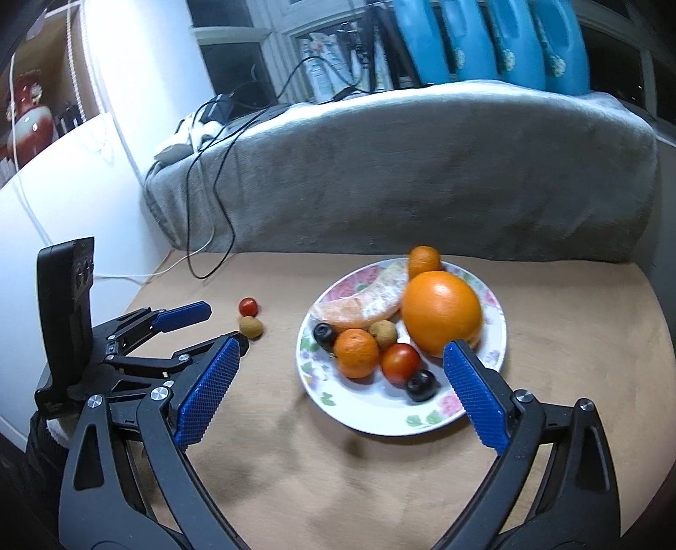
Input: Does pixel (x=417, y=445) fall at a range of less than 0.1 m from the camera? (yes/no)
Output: no
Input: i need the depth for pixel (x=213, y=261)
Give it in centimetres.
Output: Its depth is about 44.0 cm.
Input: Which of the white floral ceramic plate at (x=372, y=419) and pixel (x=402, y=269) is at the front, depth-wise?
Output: The white floral ceramic plate at (x=372, y=419).
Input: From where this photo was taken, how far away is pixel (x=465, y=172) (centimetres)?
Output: Pixel (x=465, y=172) sits about 21.8 cm away.
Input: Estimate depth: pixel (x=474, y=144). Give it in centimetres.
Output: 19.7 cm, roughly.
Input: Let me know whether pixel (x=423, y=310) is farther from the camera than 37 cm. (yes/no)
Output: no
